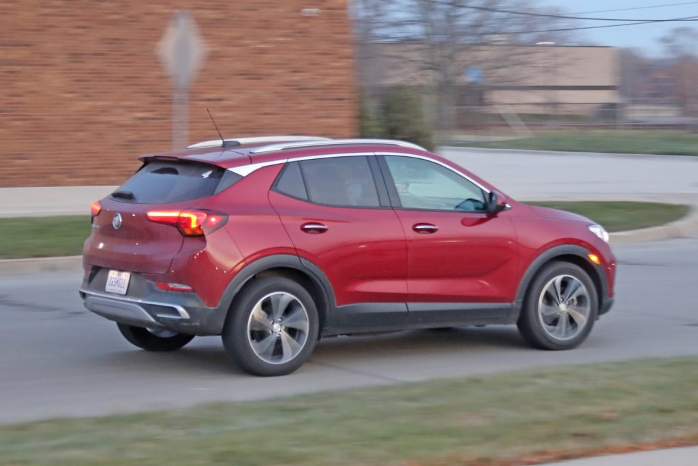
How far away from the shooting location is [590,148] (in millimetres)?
42125

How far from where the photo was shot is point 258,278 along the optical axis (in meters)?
7.04

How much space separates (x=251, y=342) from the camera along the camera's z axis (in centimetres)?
703

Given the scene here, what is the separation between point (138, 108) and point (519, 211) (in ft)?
49.0

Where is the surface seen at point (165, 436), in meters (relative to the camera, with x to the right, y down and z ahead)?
(-0.91, 1.01, 5.04)

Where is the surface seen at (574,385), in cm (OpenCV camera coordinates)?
(138, 93, 623)

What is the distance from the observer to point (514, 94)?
70688mm

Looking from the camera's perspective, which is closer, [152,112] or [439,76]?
[152,112]

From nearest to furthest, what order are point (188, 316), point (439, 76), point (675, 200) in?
point (188, 316) → point (675, 200) → point (439, 76)

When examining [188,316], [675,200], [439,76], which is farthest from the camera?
[439,76]

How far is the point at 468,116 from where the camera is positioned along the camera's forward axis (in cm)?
5797

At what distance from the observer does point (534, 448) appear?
493 centimetres

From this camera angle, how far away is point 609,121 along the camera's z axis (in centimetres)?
6216

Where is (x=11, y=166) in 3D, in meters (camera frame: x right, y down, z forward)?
(-6.90, -1.35, 20.80)

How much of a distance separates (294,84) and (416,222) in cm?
1526

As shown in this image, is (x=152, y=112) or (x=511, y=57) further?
(x=511, y=57)

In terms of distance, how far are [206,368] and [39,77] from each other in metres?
14.9

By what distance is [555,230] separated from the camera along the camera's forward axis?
26.4 ft

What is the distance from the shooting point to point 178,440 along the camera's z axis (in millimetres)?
4969

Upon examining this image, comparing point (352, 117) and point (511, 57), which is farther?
point (511, 57)

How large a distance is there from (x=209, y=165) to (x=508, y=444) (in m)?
3.16

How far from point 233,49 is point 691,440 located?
18092 millimetres

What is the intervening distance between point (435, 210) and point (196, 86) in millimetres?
14858
